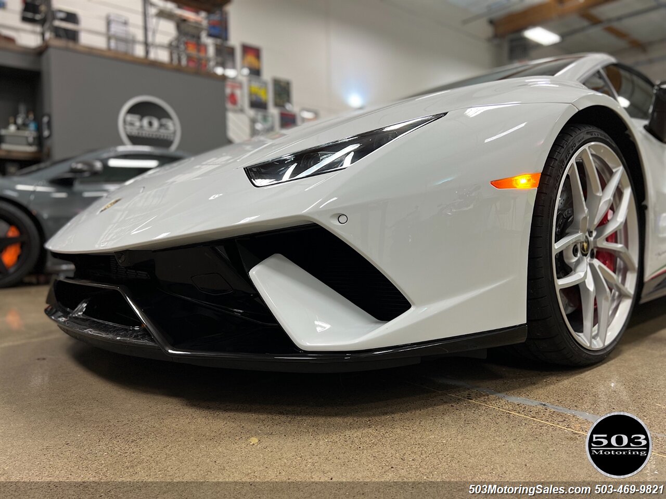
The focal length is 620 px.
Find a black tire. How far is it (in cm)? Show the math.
Pixel: (539, 260)
Endpoints: (553, 362), (571, 125)
Apparent span = sqrt((571 - 553)^2 + (362 - 125)^2) = 238 px
Real span: about 67.1 cm
Distance = focal length * real span / apparent span = 620 * 67.1 / 238 = 174.8 cm
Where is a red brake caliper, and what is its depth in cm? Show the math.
Pixel: (610, 239)
Endpoints: (608, 210), (611, 271)
Apparent span = sqrt((611 - 608)^2 + (271 - 210)^2) = 61 px
Real span: about 21.3 cm
Distance = focal length * real span / apparent span = 620 * 21.3 / 61 = 216.5 cm
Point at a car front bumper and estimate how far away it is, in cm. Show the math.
Pixel: (254, 361)
Endpoints: (48, 315), (521, 341)
Apparent span = sqrt((521 - 48)^2 + (341 - 315)^2) = 474 px
Real span: about 121.6 cm
Distance = focal length * real span / apparent span = 620 * 121.6 / 474 = 159.1 cm
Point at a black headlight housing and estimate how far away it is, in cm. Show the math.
Pixel: (331, 154)
Endpoints: (251, 180), (445, 112)
Apparent span = sqrt((445 - 251)^2 + (180 - 112)^2) = 206 px
Real span: about 53.6 cm
Distance = focal length * real span / apparent span = 620 * 53.6 / 206 = 161.3 cm
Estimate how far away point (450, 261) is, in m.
1.608
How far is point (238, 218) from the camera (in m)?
1.559
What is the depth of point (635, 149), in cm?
215.4
